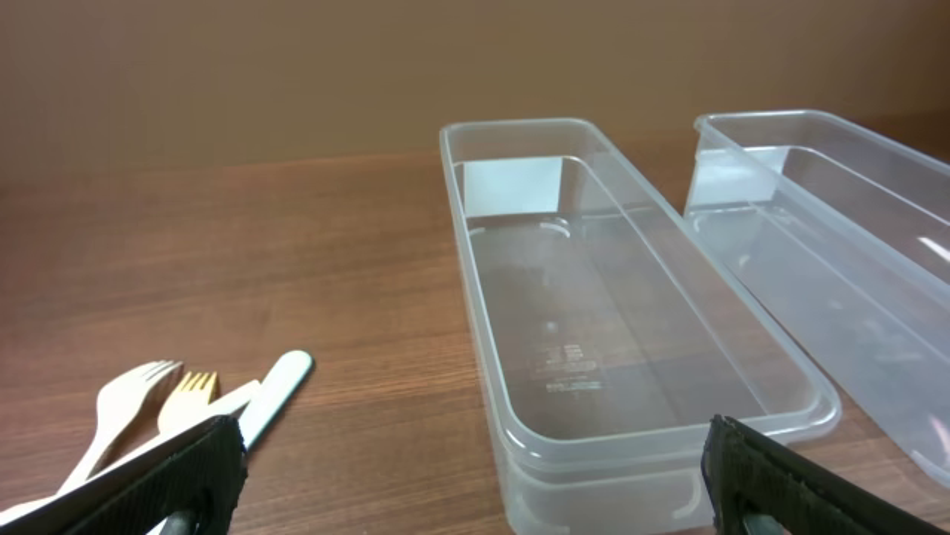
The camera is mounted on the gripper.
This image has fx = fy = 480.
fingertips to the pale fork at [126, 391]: 289mm
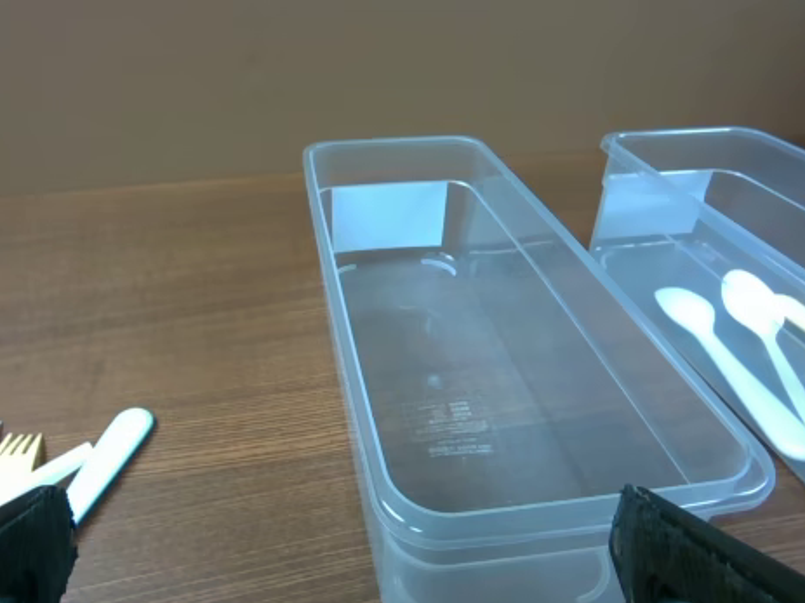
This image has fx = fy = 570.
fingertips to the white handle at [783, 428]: 318mm
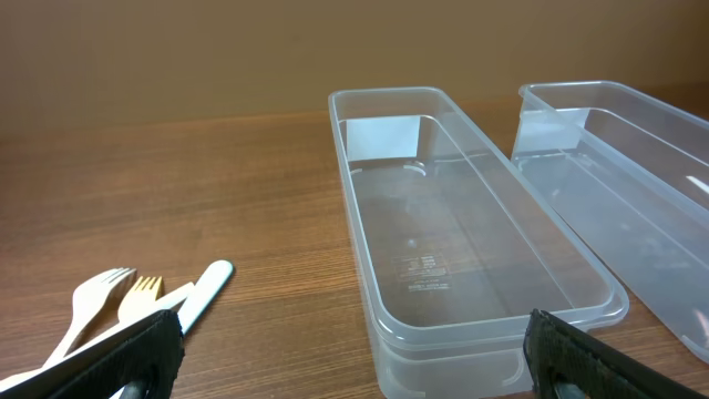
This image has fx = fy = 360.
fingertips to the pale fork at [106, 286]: 285mm
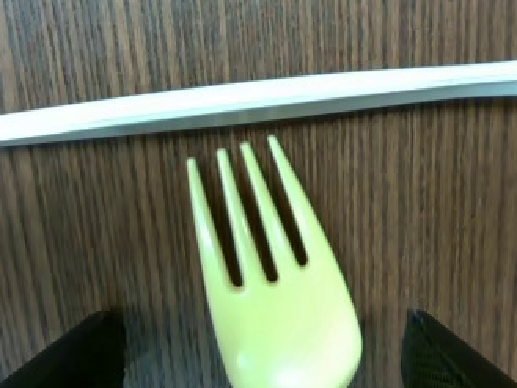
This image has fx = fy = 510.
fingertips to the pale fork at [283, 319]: 6mm
